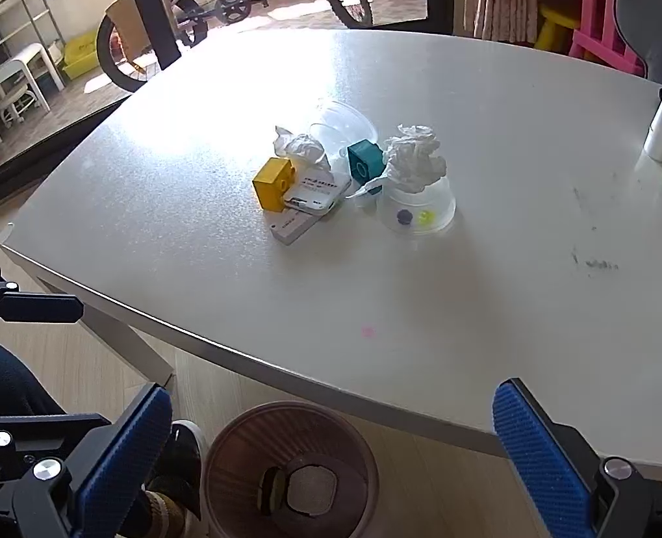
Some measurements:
(1) ok so the spot at (294, 516) and the spot at (584, 362), which one is further away from the camera in this shot
[A] the spot at (294, 516) [B] the spot at (584, 362)
Solution: A
(2) How far is the spot at (297, 530) from where the picture was taken?
[A] 798 mm [B] 1874 mm [C] 1223 mm [D] 521 mm
Solution: D
(3) Is the spot at (657, 396) nearer to the point the photo was taken from than the spot at (209, 504)?
[A] Yes [B] No
Solution: A
(4) Relative to the camera, is the spot at (51, 499) farther off than the spot at (149, 409)?
[A] Yes [B] No
Solution: B
(5) Distance from the spot at (584, 362) to the spot at (657, 396)?
[A] 241 mm [B] 61 mm [C] 121 mm [D] 31 mm
Solution: B
(6) How far does the spot at (209, 504) sit from the spot at (149, 409)?
[A] 830 mm [B] 576 mm [C] 278 mm [D] 400 mm
Solution: D
